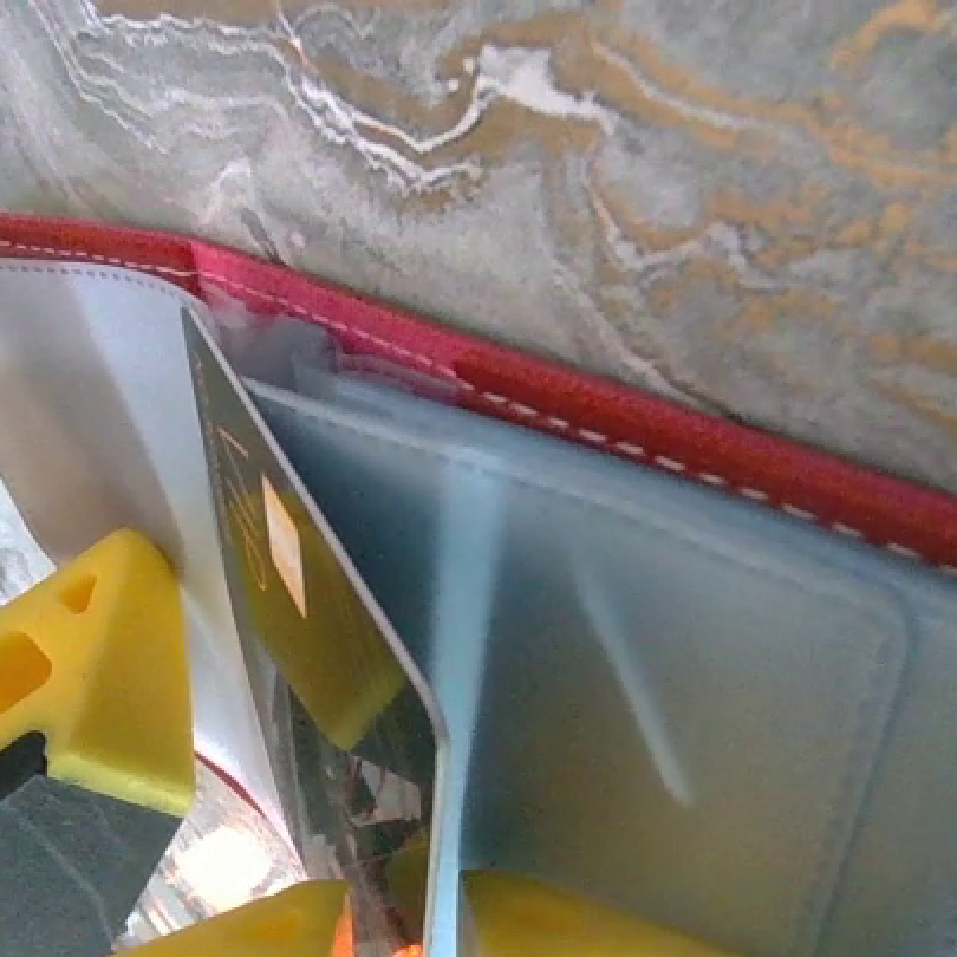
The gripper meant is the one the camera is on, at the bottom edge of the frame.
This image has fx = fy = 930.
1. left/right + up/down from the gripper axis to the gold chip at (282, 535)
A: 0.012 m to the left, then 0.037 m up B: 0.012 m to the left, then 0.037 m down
A
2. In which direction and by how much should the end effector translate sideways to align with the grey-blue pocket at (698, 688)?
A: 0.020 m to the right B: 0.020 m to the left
A
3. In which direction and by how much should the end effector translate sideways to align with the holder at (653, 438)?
0.016 m to the right
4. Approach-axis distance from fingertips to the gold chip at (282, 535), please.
0.011 m
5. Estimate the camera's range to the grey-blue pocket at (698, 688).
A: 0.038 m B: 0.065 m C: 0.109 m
B
